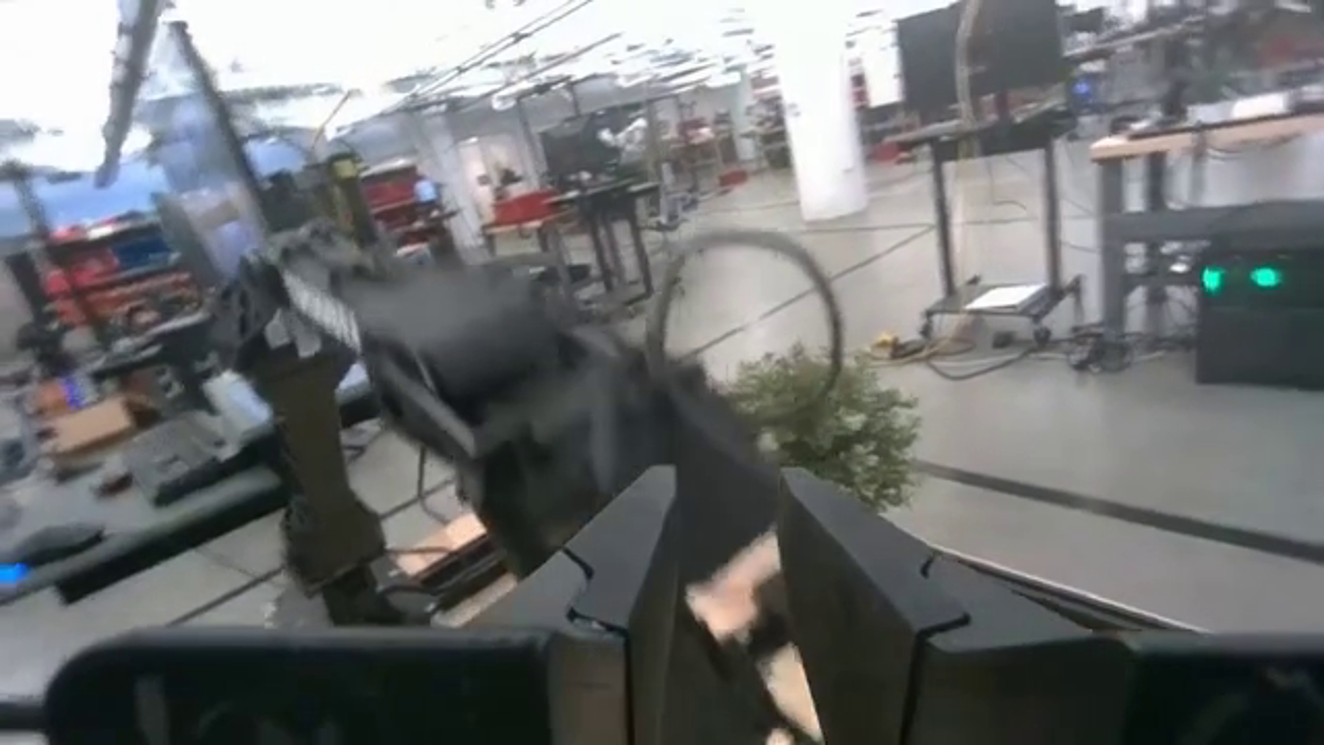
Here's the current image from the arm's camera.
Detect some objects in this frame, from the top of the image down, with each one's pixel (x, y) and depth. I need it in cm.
- black monitor: [1010, 44]; 278.1 cm
- black rolling cart: [994, 79]; 286.8 cm
- black monitor: [572, 147]; 492.8 cm
- red storage bin: [389, 191]; 470.6 cm
- red storage bin: [534, 205]; 498.3 cm
- black rolling cart: [598, 207]; 509.8 cm
- wooden workbench: [1157, 222]; 250.1 cm
- red storage bin: [85, 272]; 368.5 cm
- white paper sheet: [1008, 296]; 324.3 cm
- black equipment box: [1260, 321]; 220.6 cm
- cardboard box: [75, 435]; 371.1 cm
- green leafy plant: [861, 439]; 51.7 cm
- black equipment box: [176, 458]; 112.7 cm

